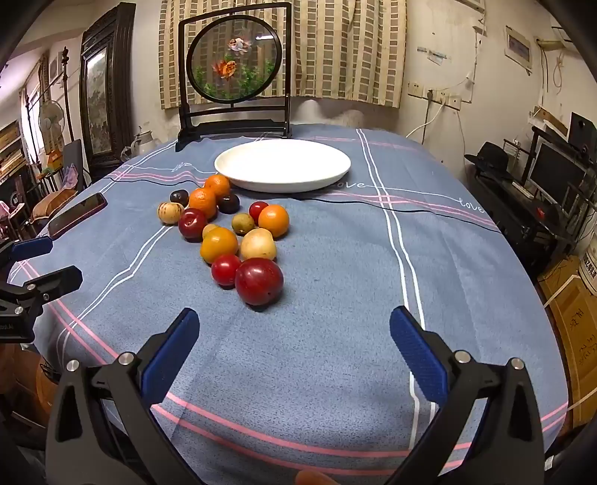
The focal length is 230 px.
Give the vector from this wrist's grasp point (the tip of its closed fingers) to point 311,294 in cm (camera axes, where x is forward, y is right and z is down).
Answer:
(7.9, 1.4, 1.0)

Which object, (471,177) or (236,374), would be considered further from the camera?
(471,177)

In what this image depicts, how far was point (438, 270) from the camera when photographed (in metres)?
0.224

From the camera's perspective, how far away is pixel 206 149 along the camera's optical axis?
552mm

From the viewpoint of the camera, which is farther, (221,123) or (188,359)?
(221,123)

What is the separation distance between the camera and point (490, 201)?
2.571 ft

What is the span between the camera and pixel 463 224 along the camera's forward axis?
28.9 cm

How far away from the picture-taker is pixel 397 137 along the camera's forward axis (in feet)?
2.166

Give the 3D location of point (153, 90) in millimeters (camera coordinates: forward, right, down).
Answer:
(1102, -994, -1073)

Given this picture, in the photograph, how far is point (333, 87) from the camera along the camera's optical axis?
0.952m

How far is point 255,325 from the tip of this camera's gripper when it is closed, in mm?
68

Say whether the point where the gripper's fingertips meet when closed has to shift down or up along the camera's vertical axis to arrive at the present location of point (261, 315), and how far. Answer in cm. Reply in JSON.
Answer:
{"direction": "down", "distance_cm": 2.5}

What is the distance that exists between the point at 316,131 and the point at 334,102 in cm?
59.7

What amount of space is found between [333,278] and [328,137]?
0.522 m

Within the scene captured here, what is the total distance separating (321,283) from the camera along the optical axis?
0.713 feet

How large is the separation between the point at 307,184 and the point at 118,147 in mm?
1657

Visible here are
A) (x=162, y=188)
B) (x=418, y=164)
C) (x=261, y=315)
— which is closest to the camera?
(x=261, y=315)

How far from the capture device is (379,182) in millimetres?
388

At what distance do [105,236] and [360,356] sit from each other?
1.247 feet

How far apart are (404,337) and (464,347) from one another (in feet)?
0.430

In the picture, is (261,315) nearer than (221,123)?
Yes

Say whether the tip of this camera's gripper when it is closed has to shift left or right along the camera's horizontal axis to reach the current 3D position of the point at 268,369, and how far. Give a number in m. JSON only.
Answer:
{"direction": "left", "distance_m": 0.021}

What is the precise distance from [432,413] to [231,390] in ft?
0.476

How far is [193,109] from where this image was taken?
46.79 inches

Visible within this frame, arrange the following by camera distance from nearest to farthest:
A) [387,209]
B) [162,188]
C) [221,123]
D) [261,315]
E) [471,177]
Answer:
[261,315] → [387,209] → [162,188] → [221,123] → [471,177]

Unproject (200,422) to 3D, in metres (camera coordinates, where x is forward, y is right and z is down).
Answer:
(0.106, -0.062, 0.117)

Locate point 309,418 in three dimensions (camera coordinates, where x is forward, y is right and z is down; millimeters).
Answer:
(116, 9, 112)
